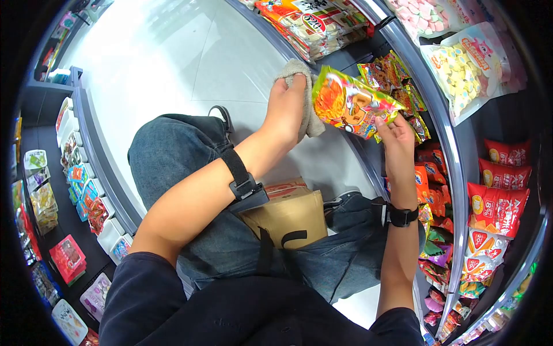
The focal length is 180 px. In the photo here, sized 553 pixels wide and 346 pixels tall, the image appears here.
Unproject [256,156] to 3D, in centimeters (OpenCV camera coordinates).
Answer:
(-3.4, -2.3, 23.6)

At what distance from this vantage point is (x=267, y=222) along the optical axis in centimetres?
51.2

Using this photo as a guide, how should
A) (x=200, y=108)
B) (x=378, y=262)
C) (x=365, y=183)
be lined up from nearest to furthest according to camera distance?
(x=378, y=262) < (x=200, y=108) < (x=365, y=183)

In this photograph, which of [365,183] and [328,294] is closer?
[328,294]

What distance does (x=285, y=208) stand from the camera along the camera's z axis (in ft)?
1.665

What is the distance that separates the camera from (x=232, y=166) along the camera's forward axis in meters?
0.231

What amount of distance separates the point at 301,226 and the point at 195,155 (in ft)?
1.218

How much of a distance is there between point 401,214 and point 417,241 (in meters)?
0.081

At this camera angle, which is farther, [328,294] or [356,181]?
[356,181]

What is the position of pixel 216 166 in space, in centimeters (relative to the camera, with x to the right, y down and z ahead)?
(-8.7, -0.9, 22.6)

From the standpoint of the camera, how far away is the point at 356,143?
25.82 inches

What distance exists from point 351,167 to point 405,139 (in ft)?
2.032

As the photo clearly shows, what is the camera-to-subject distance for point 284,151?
25.9cm

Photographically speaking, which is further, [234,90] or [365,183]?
[365,183]

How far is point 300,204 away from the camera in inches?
19.95

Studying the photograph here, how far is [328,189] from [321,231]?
332 mm

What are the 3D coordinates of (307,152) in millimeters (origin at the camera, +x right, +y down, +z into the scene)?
(116, -95, 789)

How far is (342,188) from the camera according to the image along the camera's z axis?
848 mm

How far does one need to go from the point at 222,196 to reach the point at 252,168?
0.057 meters

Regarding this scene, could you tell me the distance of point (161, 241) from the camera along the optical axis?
0.647ft

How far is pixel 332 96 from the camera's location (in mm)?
249

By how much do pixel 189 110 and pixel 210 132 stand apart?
14.85 inches

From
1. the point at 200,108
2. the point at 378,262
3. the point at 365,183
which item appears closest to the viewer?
the point at 378,262
